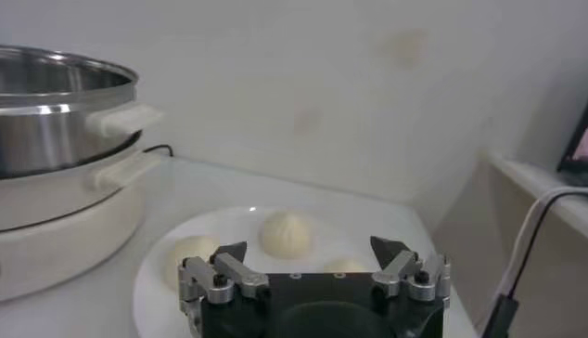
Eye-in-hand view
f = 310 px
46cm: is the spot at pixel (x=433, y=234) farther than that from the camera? Yes
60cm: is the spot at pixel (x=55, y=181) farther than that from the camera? No
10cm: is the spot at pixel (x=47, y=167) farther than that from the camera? Yes
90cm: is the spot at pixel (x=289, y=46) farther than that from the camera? No
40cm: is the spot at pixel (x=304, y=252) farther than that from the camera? Yes
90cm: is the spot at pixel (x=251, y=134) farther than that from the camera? No
